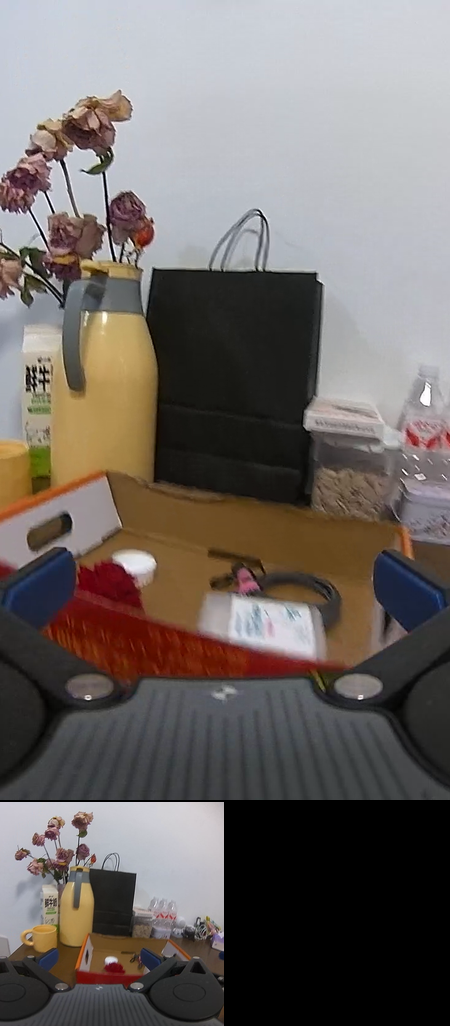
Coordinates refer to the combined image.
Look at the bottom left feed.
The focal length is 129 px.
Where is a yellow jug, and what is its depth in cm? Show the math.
Pixel: (77, 912)
Edge pixels: (75, 947), (78, 865)
Span in pixels = √((78 − 75)² + (947 − 865)²) = 82 px
Real span ≈ 31.2 cm
Distance = focal length × real span ÷ span in pixels = 129 × 31.2 ÷ 82 = 49.1 cm
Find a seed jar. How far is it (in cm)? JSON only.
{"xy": [142, 926], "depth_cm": 62.3}
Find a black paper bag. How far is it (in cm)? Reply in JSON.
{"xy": [112, 903], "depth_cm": 61.6}
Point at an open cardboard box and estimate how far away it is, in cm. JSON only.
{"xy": [109, 978], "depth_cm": 24.8}
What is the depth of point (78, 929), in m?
0.48
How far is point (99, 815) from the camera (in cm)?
59.9
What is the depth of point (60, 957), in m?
0.41
